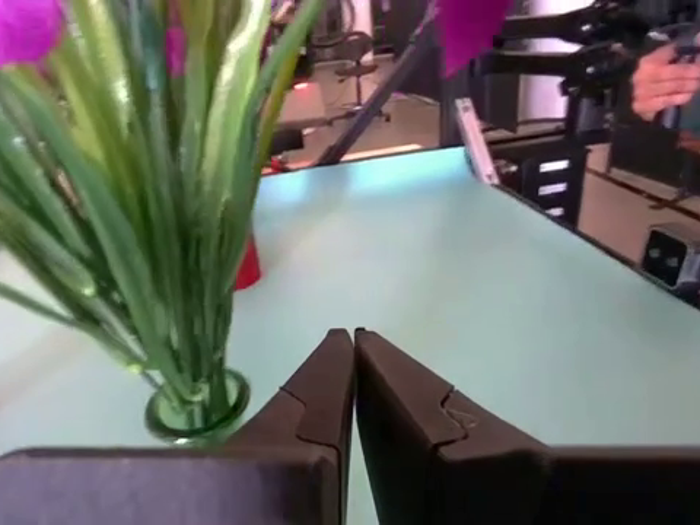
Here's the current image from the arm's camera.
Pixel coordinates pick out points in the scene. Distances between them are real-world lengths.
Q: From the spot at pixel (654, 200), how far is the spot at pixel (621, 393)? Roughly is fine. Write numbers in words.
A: Two thousand eight hundred forty millimetres.
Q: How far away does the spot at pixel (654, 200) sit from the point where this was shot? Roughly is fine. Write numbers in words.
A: Two thousand seven hundred nine millimetres.
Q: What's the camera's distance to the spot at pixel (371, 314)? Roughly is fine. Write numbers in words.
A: Four hundred twenty-one millimetres.
